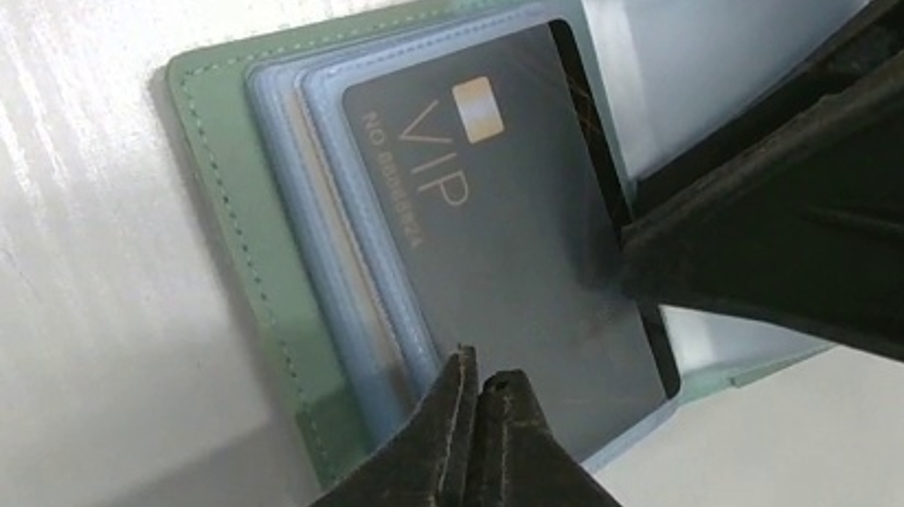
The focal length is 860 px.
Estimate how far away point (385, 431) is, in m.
0.157
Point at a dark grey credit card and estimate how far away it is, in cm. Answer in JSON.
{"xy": [494, 194], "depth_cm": 16.4}
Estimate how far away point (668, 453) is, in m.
0.211
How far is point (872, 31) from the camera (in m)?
0.160
